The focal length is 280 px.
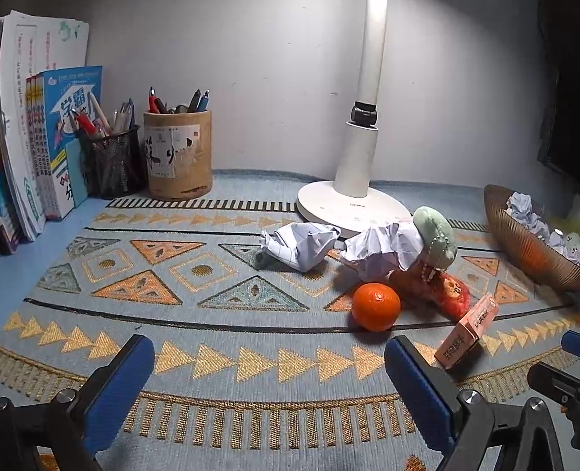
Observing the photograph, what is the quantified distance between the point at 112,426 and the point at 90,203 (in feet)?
1.292

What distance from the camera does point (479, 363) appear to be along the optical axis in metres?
0.175

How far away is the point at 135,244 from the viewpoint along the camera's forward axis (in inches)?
10.45

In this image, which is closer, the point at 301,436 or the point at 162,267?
the point at 301,436

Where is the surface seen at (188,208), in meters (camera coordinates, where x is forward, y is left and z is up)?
(0.345, 0.132, 0.037)

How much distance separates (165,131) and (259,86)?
0.160 metres

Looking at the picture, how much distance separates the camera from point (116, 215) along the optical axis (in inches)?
12.37

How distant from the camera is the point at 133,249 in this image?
25.7 cm

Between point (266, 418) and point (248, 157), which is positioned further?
point (248, 157)

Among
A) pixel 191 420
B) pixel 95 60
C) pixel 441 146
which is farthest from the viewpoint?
pixel 441 146

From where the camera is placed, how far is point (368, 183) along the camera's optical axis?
1.273 feet

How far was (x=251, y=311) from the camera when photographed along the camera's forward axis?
20.9 cm

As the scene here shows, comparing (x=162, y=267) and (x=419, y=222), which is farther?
(x=162, y=267)

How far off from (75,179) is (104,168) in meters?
0.050

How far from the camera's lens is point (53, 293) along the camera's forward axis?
184 millimetres

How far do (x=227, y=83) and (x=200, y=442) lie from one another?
0.432 m

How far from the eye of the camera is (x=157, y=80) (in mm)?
351

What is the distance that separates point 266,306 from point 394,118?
375 mm

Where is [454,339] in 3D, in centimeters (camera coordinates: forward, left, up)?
(16.5, -12.1, -7.1)

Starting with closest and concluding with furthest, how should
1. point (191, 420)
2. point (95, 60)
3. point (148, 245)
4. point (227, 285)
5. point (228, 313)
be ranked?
point (191, 420), point (228, 313), point (227, 285), point (148, 245), point (95, 60)

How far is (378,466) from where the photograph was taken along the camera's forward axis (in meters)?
0.110

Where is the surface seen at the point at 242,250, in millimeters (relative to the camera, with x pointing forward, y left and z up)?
(278, 48, -15)

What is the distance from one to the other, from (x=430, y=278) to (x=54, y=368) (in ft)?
1.036
